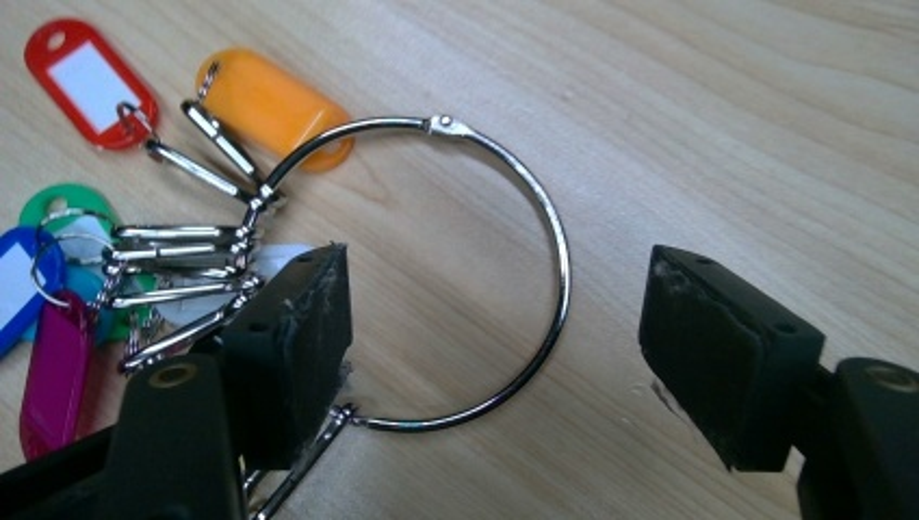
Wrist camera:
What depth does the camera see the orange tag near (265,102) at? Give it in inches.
I'd say 5.2 in.
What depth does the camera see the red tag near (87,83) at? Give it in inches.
I'd say 5.3 in.
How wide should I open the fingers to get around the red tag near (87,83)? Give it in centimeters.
I'd say 2.2 cm.
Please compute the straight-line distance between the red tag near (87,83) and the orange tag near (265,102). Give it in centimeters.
Approximately 5.2 cm.
